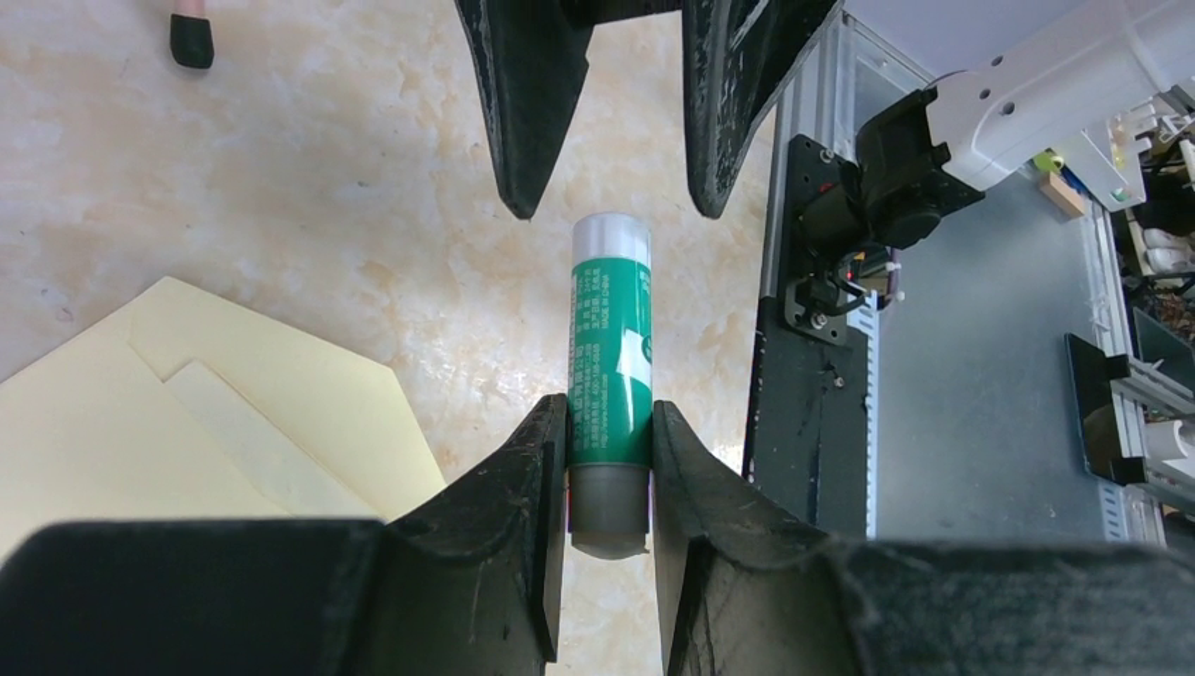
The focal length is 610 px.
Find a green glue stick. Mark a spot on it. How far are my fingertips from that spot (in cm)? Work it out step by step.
Where the fingertips would meet: at (607, 417), depth ≈ 14.9 cm
Green glue stick: at (612, 240), depth ≈ 14.4 cm
Ahead = object depth - fingertip depth = 14.4 - 14.9 = -0.5 cm
Right of the fingertips ≈ 0.1 cm
Down from the fingertips ≈ -4.2 cm
Distance = √(ahead² + right² + down²) = √((-0.5)² + 0.1² + (-4.2)²) = 4.2 cm
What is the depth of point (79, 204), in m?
0.295
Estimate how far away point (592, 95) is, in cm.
47.3
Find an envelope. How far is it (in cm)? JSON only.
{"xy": [196, 411], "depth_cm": 29.3}
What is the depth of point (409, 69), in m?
0.403
